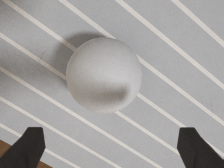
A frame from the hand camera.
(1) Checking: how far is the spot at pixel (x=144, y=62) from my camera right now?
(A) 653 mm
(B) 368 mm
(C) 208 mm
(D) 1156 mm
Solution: C
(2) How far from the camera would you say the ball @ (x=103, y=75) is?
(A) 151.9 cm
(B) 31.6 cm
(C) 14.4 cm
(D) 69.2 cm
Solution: C
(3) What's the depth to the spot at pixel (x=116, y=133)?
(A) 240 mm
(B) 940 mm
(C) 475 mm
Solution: A
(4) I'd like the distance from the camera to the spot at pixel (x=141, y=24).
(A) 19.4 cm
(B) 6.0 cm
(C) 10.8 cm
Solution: A
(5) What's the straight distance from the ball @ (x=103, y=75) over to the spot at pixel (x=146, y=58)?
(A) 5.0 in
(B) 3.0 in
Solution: B
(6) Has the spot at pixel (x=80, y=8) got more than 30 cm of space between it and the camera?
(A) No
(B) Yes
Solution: A
